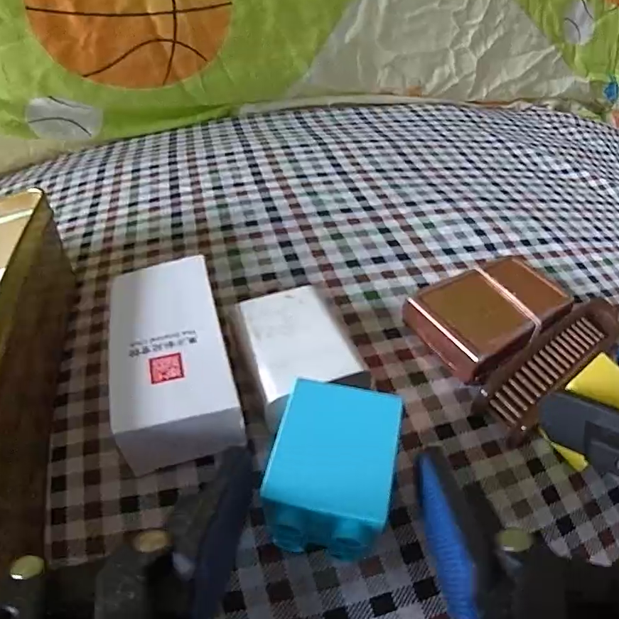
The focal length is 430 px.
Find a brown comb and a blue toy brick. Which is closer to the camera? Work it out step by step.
Brown comb: pixel (591, 328), depth ≈ 17.2 cm
Blue toy brick: pixel (327, 485), depth ≈ 9.9 cm
Comparison: 9.9 < 17.2
Closer to the camera: blue toy brick
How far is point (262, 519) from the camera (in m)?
0.125
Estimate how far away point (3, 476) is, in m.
0.095
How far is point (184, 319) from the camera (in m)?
0.143
